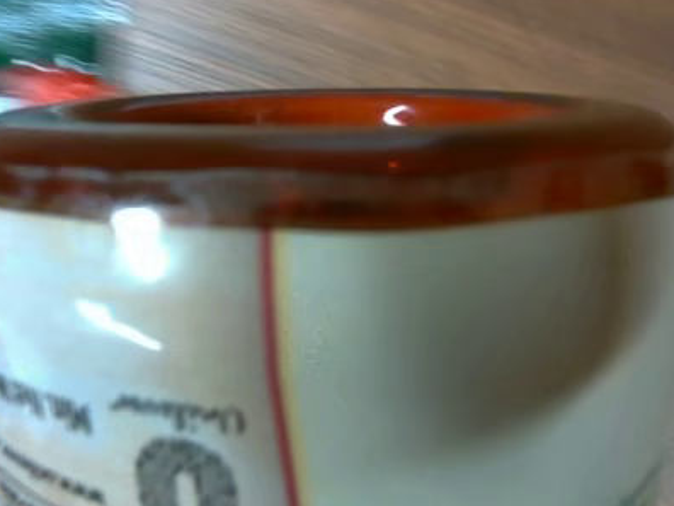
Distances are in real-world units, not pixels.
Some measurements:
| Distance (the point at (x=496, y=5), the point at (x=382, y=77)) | 3.7 centimetres |
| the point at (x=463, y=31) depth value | 15.8 centimetres |
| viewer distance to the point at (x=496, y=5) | 15.6 centimetres |
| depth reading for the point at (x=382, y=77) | 16.4 centimetres |
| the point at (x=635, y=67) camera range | 15.2 centimetres |
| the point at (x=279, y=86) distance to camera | 16.9 centimetres |
